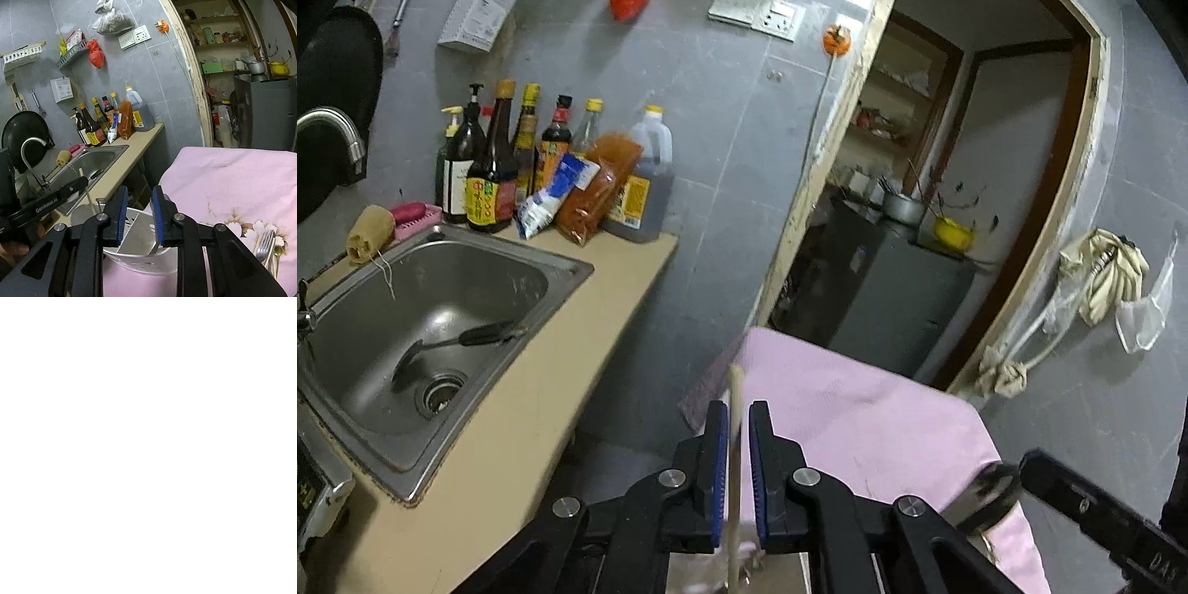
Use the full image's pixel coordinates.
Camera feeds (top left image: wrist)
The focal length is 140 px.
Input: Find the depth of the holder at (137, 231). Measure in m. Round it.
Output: The holder at (137, 231) sits about 0.19m away.
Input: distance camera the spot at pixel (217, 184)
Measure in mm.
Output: Approximately 309mm.
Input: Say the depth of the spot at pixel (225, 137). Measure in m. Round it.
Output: Somewhere near 1.49m.
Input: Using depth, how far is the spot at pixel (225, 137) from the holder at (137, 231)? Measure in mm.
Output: Around 1624mm.
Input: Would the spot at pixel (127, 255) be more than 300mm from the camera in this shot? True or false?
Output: false
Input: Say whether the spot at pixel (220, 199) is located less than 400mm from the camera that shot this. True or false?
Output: true
